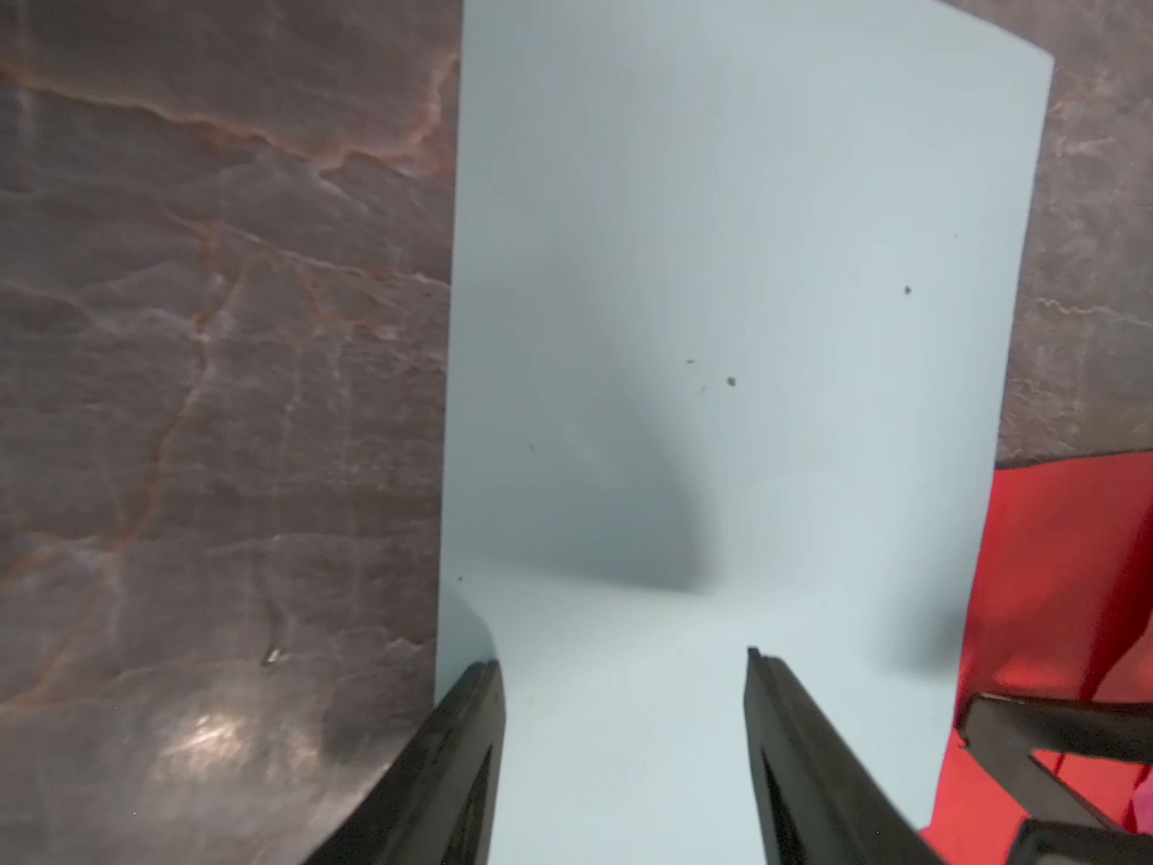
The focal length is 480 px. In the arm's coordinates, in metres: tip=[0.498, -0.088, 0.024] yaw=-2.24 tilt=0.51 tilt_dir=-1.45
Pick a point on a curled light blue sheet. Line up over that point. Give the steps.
Curled light blue sheet: pixel (744, 178)
Spot straight below the gripper: (598, 664)
Error right in the image: about 0.032 m
Error up in the image: about 0.097 m
Image right, in the arm's axes = (cos(yaw), sin(yaw)) = (cos(-2.24), sin(-2.24)) = (-0.620, -0.784)
Image up, in the arm's axes = (-sin(yaw), cos(yaw)) = (0.784, -0.620)
Move = error right * image right + error up * image up = 0.032 * (-0.620, -0.784) + 0.097 * (0.784, -0.620) = (0.056, -0.085) m
New position = tip + move = (0.498, -0.088) + (0.056, -0.085) = (0.554, -0.173) m
Length of the move = sqrt(0.056^2 + (-0.085)^2) = 0.102 m
Lined up before the move (within 0.02 m)? 0.102 >= 0.02, so no
